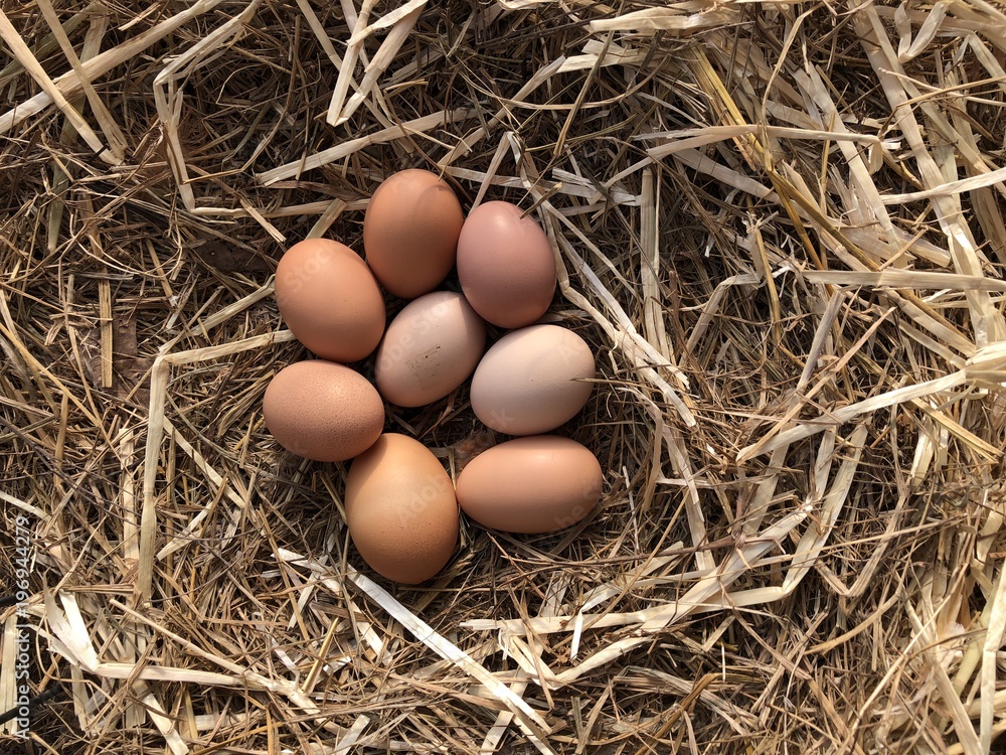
Query: Judging by the image, how wide do you think the egg shell @ (401, 509) is (m)? Return JSON.
Result: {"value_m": 0.043}
Query: I need the actual distance from the cluster of eggs @ (435, 369) to the egg shell @ (401, 509), not the on-screen one. Report lengths in m. Return JSON.
Result: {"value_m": 0.057}
Query: Give your best guess for how wide the cluster of eggs @ (435, 369) is. Report lengths in m. Return JSON.
Result: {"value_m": 0.128}
Query: how wide is the speckled egg @ (429, 349), more than 0.02 meters? Return JSON.
Result: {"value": true}
